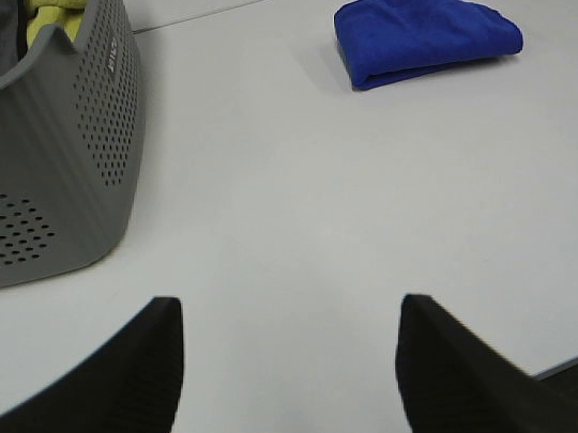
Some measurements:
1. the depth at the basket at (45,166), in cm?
35cm
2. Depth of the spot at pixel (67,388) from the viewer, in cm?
8cm
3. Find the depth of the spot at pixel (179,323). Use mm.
117mm
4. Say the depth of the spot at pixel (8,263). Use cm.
41cm
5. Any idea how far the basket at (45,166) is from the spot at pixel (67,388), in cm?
31cm
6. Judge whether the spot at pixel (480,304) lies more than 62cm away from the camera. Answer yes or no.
no
